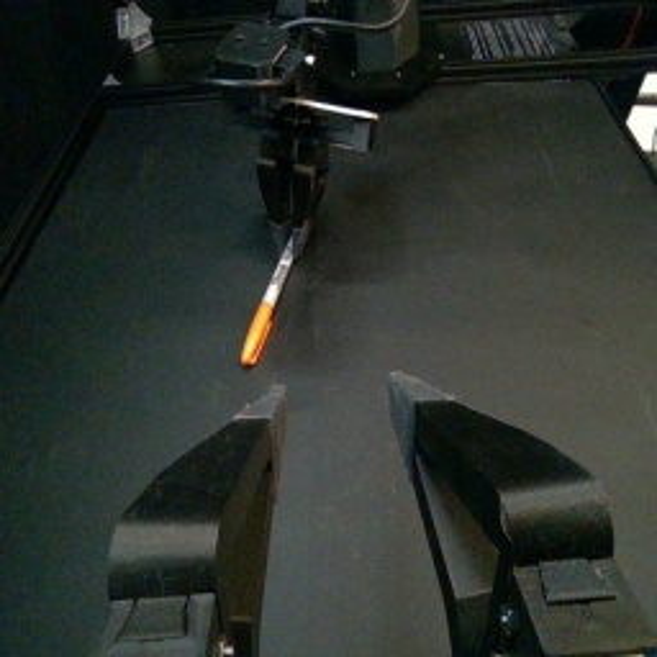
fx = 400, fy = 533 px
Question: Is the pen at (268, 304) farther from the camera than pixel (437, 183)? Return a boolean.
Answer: false

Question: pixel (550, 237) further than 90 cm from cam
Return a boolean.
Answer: false

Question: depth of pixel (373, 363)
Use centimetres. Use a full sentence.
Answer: From where the picture was taken, pixel (373, 363) is about 35.5 cm away.

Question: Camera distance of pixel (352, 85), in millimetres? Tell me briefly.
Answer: Pixel (352, 85) is at a depth of 545 mm.

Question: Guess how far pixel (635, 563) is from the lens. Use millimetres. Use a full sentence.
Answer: Relative to the camera, pixel (635, 563) sits at a depth of 267 mm.

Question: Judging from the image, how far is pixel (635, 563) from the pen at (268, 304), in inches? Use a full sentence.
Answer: distance from pixel (635, 563) to the pen at (268, 304) is roughly 12.4 in

